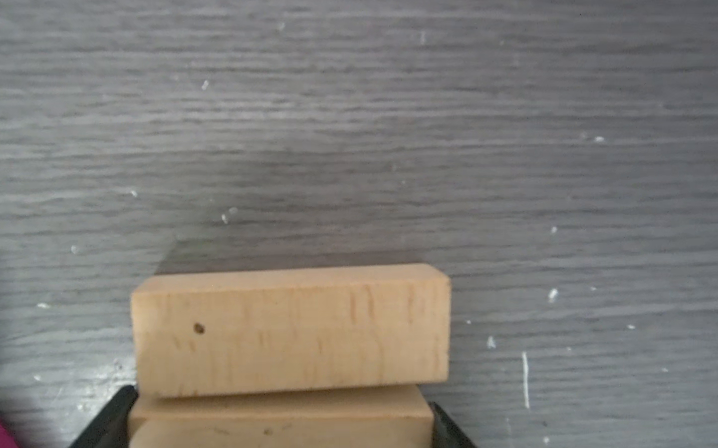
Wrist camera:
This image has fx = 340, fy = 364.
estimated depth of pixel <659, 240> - 10.8 cm.
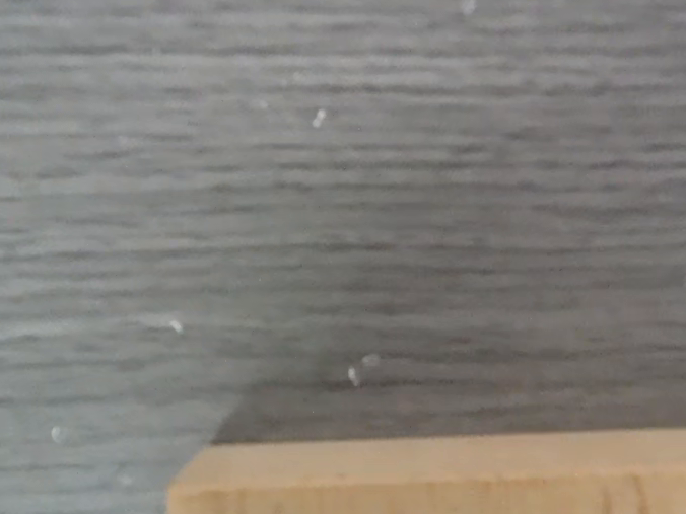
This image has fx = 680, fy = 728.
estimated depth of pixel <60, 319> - 10.1 cm.
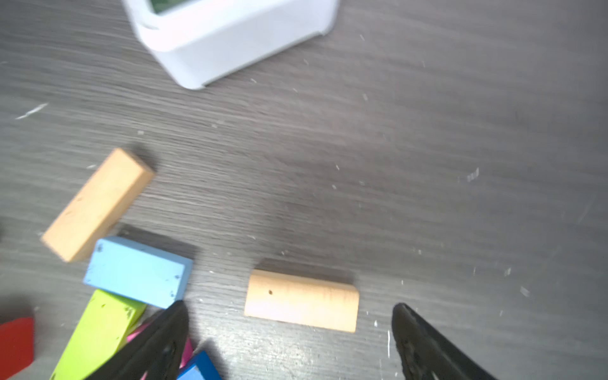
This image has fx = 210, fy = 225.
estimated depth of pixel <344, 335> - 15.2 cm.
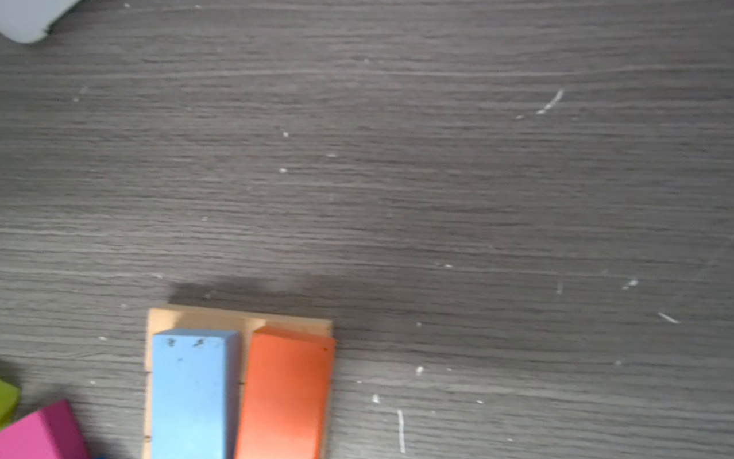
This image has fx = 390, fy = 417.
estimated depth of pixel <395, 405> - 15.5 cm.
